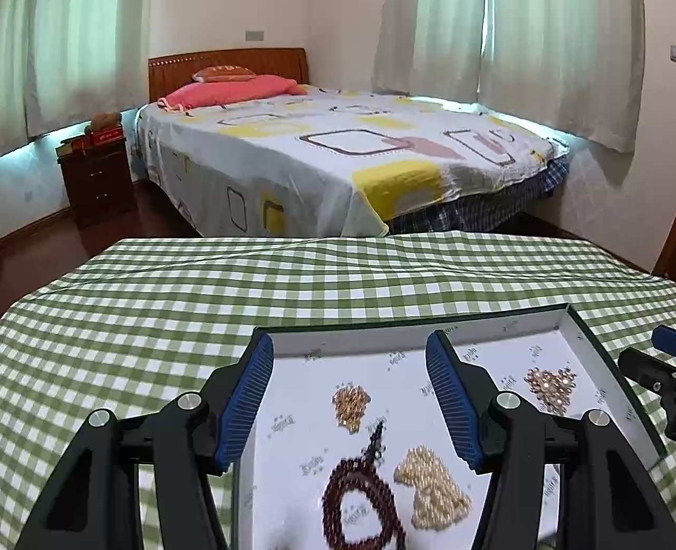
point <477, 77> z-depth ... 143 cm
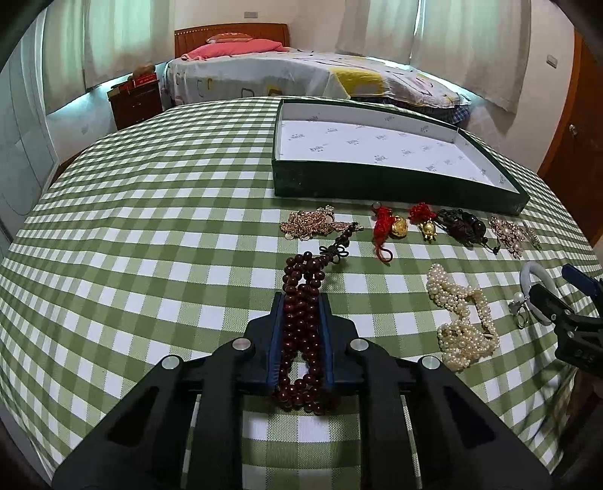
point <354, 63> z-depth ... 84 cm
